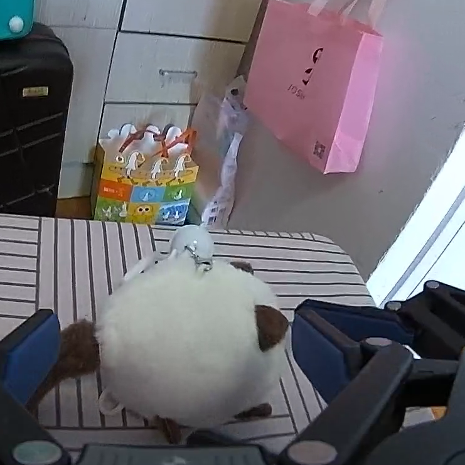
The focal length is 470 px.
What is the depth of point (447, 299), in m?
0.188
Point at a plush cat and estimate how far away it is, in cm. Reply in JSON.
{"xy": [184, 344], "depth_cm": 16.9}
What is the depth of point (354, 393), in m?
0.076
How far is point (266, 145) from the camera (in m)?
1.076
